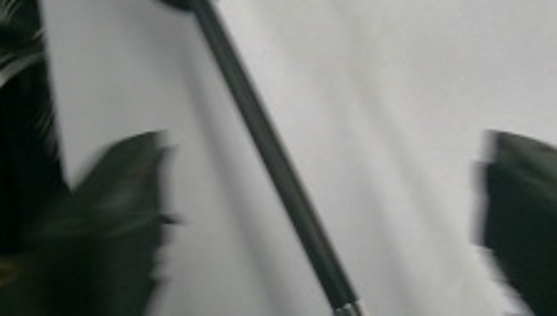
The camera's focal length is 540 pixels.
* **the spot at (103, 282)/the spot at (501, 78) closer to camera:** spot at (103, 282)
* **farther-by the spot at (23, 113) vs the spot at (423, 36) (m):** 0.06
* **the spot at (28, 70) depth from viewpoint (m):** 0.24
* **sensor-to-spot at (346, 95) distance (m):** 0.19
